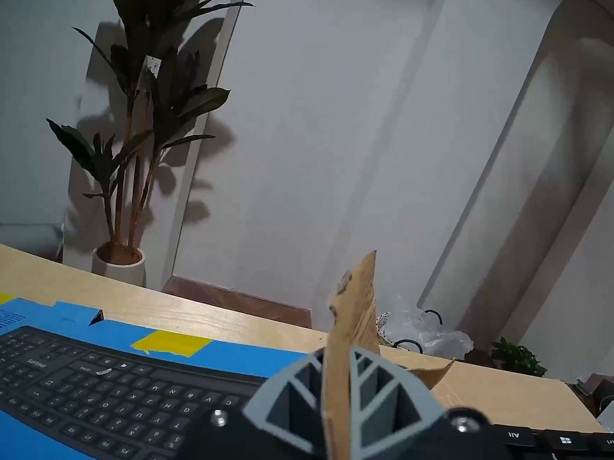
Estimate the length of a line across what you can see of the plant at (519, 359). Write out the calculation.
Physical size ≈ 33.5 cm
Edge pixels: (493, 348), (545, 371)
Size in pixels = sqrt((545 - 493)^2 + (371 - 348)^2) = 57 px
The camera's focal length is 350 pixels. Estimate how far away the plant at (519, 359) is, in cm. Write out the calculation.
Distance = focal length * physical size / size in pixels = 350 * 33.5 / 57 = 205.7 cm
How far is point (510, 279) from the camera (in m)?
2.178
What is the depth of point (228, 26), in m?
1.336
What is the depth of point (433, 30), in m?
1.370
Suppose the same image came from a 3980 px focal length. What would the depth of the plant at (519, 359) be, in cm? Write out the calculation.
Distance = focal length * physical size / size in pixels = 3980 * 33.5 / 57 = 2339.1 cm
